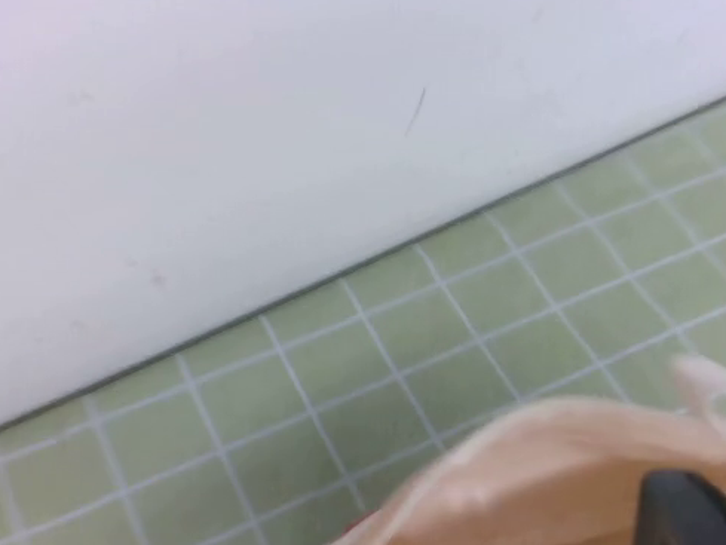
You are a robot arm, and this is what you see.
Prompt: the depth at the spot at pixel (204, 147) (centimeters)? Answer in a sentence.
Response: Seen from the camera, the spot at pixel (204, 147) lies at a depth of 35.0 cm.

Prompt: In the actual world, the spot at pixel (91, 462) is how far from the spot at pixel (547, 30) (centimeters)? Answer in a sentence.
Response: distance from the spot at pixel (91, 462) to the spot at pixel (547, 30) is roughly 28.2 cm

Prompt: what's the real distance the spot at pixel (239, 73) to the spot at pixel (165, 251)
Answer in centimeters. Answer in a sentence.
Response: A string stretched from the spot at pixel (239, 73) to the spot at pixel (165, 251) would measure 9.2 cm.

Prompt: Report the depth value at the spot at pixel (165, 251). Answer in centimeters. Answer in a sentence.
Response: The spot at pixel (165, 251) is at a depth of 38.5 cm.

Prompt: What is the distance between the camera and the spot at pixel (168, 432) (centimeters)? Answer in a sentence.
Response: The distance between the lens and the spot at pixel (168, 432) is 41.4 cm.

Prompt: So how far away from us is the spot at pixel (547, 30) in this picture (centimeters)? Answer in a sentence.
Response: Measured from the camera, the spot at pixel (547, 30) is 41.1 cm away.

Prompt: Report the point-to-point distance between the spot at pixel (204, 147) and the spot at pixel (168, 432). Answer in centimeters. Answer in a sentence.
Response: A straight line from the spot at pixel (204, 147) to the spot at pixel (168, 432) would be 14.1 cm long.

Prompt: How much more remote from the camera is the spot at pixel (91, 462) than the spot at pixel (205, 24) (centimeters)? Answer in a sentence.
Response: The depth of the spot at pixel (91, 462) exceeds that of the spot at pixel (205, 24) by 9.7 cm.

